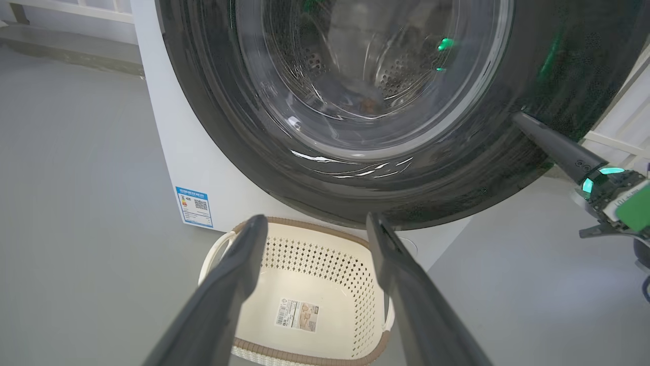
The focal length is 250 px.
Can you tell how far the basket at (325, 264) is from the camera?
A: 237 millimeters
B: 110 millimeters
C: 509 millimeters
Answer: C
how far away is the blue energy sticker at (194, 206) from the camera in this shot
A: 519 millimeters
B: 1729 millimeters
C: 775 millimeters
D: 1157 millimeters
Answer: A
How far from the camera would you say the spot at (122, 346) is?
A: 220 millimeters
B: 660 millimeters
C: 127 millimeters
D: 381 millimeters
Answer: D
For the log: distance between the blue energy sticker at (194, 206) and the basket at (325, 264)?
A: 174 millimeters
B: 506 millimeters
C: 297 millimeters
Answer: C
